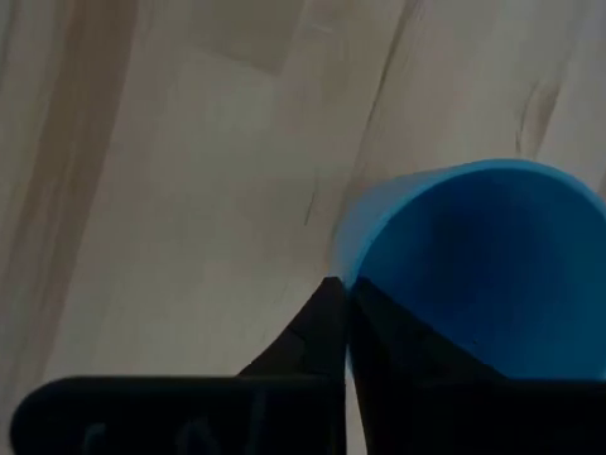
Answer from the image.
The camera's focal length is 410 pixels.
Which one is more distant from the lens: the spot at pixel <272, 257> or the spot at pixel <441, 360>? The spot at pixel <272, 257>
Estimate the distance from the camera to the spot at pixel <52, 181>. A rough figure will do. Approximately 185 mm
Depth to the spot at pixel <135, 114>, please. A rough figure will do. Approximately 186 mm
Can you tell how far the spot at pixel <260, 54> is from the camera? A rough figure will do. Approximately 189 mm
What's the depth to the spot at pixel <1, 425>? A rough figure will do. Approximately 193 mm
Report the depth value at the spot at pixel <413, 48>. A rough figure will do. Approximately 197 mm
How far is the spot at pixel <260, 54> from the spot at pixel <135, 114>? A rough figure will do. Approximately 63 mm
